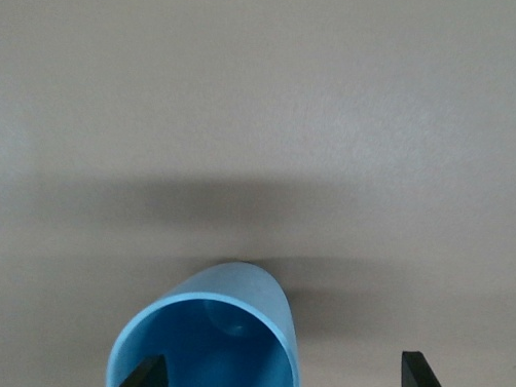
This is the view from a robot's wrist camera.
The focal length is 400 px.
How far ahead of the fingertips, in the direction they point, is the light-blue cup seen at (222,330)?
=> To be level with the light-blue cup, the gripper must still advance 9.4 cm.
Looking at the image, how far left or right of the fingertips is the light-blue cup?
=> Measured left/right from the fingertips, the light-blue cup sits 4.6 cm left.
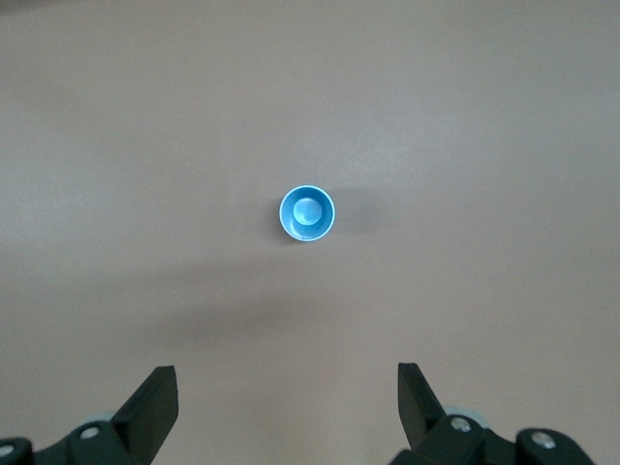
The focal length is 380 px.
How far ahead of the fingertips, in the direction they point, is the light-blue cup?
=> To be level with the light-blue cup, the gripper must still advance 44.6 cm.
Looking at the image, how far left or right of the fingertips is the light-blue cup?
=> Measured left/right from the fingertips, the light-blue cup sits 0.6 cm right.
